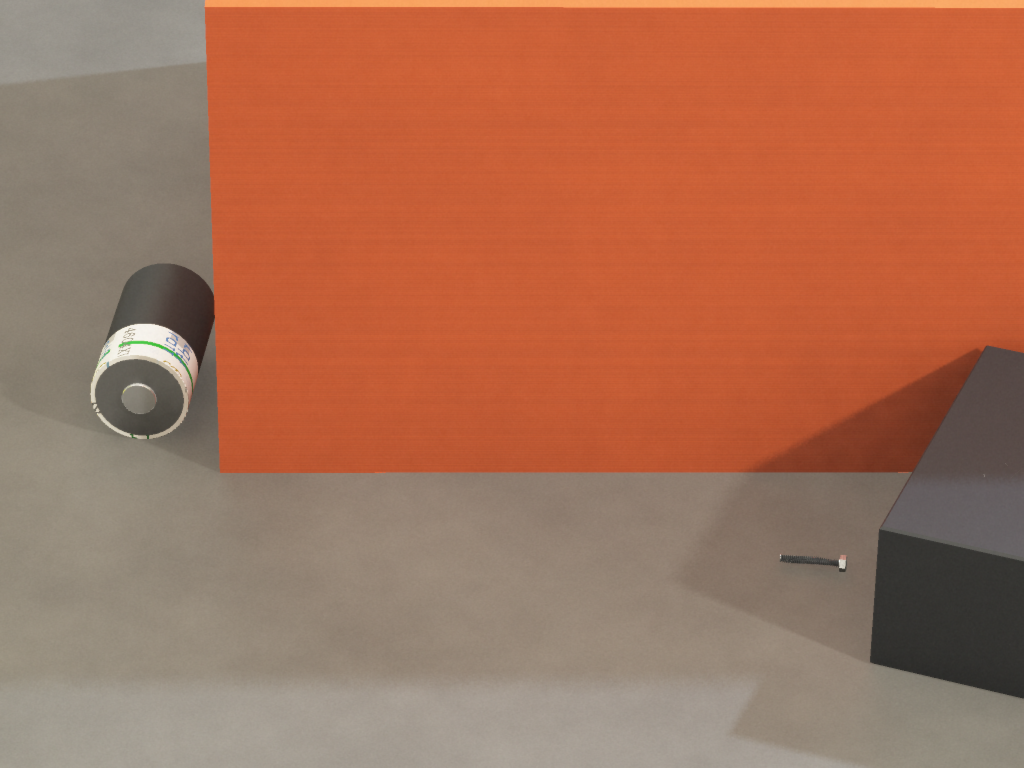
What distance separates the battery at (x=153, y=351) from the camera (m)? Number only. 1.34
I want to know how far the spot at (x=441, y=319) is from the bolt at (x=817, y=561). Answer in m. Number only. 0.14
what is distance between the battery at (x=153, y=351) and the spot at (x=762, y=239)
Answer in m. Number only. 0.21
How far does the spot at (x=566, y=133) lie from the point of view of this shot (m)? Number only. 1.27
